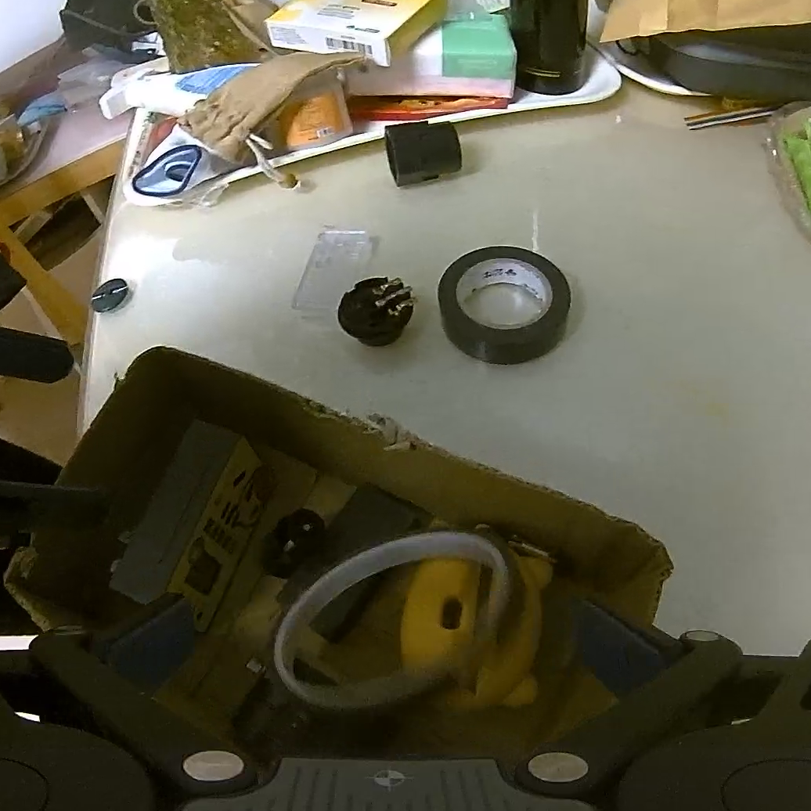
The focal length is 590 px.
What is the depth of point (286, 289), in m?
0.359
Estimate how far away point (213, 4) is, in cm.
40.9
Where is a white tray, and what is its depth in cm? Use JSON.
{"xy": [601, 85], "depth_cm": 39.7}
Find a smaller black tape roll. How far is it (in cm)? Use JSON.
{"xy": [488, 266], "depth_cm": 32.1}
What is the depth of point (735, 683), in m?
0.073
